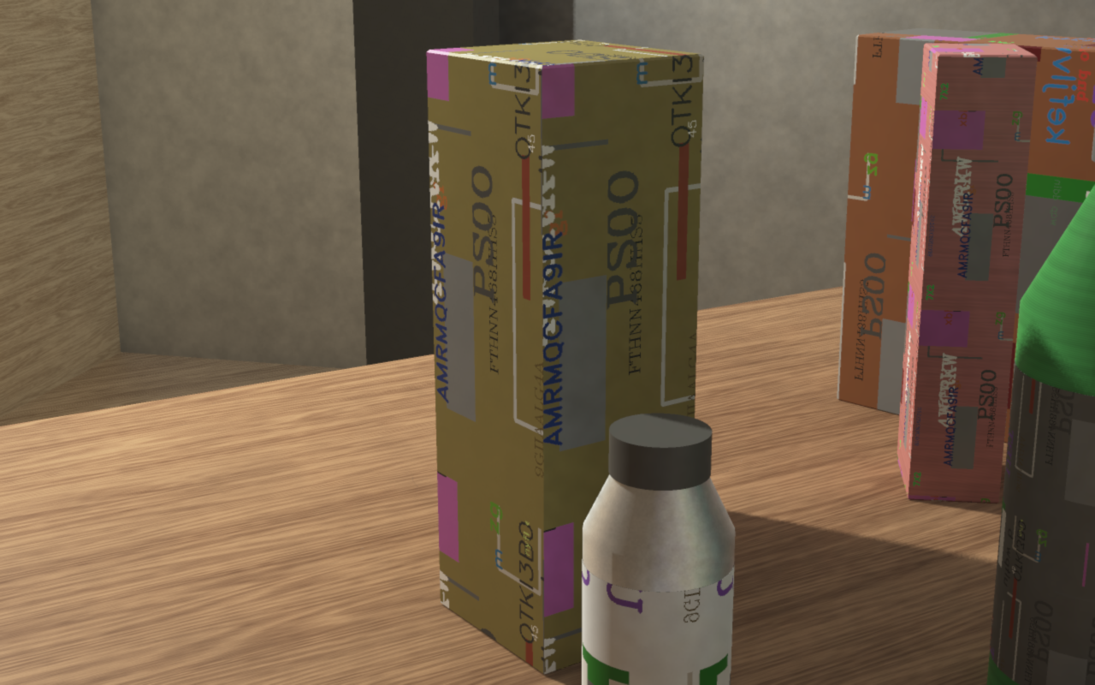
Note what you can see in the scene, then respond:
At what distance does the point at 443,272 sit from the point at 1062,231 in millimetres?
314

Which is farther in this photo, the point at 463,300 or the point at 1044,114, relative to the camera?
the point at 1044,114

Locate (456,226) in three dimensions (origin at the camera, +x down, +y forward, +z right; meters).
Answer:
(-0.039, 0.502, -0.030)

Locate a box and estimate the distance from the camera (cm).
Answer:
(553, 306), 47.0 cm

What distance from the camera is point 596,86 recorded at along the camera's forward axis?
1.511 feet

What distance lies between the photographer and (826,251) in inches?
133.51

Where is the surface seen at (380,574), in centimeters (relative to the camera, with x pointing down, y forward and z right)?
(8.9, 58.0, -6.4)

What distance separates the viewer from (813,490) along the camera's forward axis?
0.662m

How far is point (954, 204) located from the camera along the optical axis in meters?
0.613

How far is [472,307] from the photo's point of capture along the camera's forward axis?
502 mm

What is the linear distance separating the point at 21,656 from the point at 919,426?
368 millimetres

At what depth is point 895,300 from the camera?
0.745 meters

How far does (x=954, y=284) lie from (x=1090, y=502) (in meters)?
0.198

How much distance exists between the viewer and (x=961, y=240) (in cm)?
61.7

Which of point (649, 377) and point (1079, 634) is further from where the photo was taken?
point (649, 377)

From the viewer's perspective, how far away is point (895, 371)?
2.473 ft

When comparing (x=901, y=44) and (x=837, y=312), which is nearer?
(x=901, y=44)

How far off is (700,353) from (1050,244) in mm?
236
